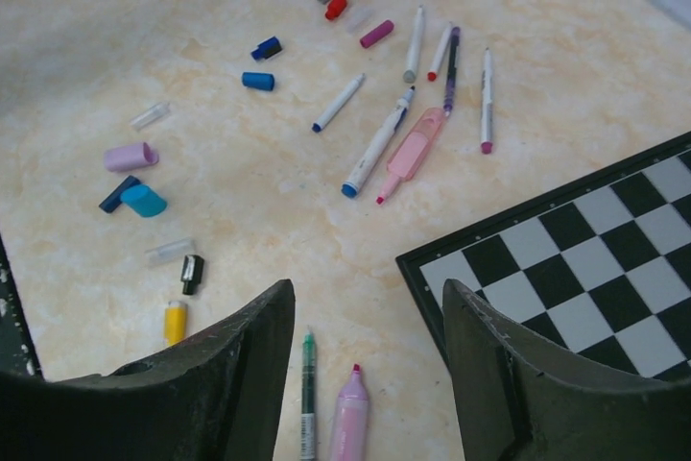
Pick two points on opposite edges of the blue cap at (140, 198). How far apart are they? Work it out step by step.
Actual size: about 3.3 cm
Endpoints: (128, 188), (158, 213)
Size in the image = sqrt((158 - 128)^2 + (213 - 188)^2) = 39 px
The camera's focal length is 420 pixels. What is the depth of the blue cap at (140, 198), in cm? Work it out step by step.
Depth = focal length * actual size / size in the image = 420 * 3.3 / 39 = 35.5 cm
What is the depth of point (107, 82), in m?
0.453
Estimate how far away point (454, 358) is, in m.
0.128
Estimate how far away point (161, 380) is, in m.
0.064
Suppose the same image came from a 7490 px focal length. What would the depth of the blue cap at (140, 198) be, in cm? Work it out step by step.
Depth = focal length * actual size / size in the image = 7490 * 3.3 / 39 = 633.8 cm
